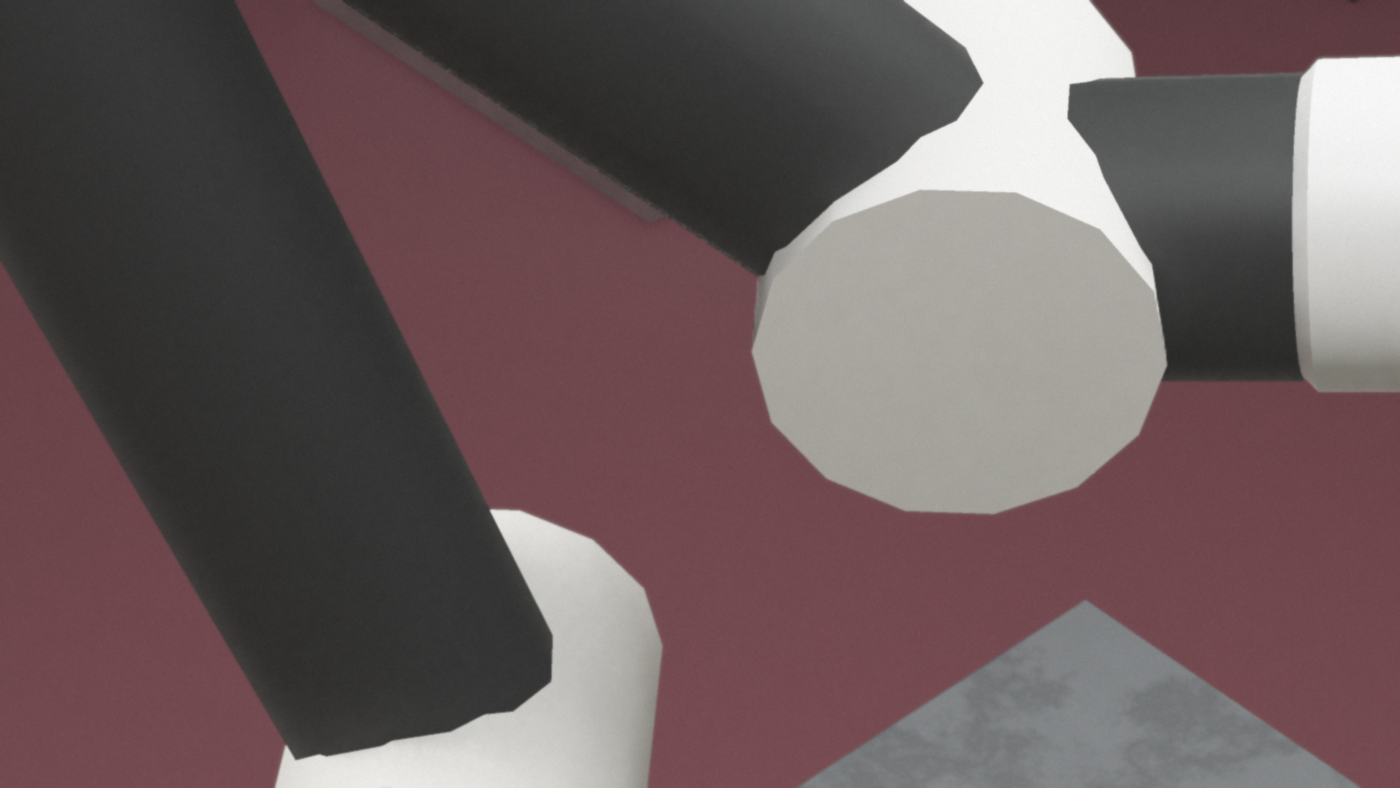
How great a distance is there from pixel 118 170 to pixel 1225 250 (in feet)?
0.679

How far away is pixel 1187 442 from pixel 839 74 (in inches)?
65.64

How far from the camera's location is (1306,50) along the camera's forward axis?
2619mm

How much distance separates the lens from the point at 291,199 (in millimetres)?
546

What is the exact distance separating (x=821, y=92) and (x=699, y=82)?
25mm

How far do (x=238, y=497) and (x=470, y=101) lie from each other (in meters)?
1.993

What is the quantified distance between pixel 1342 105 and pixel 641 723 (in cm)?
20.4

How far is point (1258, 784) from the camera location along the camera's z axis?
86.1 centimetres

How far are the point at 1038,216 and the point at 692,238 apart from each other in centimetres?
184.0

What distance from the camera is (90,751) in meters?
1.927

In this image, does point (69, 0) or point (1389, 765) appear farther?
point (1389, 765)

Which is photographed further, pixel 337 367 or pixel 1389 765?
pixel 1389 765

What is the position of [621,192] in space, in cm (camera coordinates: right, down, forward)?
(-6.4, -16.4, 241.1)

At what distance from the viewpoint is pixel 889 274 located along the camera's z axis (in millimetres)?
562

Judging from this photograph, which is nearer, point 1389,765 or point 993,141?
point 993,141

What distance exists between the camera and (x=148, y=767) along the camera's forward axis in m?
1.916

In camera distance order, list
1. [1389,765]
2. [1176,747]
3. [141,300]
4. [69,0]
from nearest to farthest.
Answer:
[69,0] → [141,300] → [1176,747] → [1389,765]

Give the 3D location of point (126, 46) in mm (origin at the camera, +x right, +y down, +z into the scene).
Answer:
(-99, -60, 512)

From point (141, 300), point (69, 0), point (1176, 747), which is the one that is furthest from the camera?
point (1176, 747)

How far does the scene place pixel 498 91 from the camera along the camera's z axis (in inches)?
21.46

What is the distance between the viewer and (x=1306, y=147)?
559 millimetres

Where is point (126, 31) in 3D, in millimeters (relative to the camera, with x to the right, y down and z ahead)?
(-99, -63, 511)

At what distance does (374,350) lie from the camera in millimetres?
569
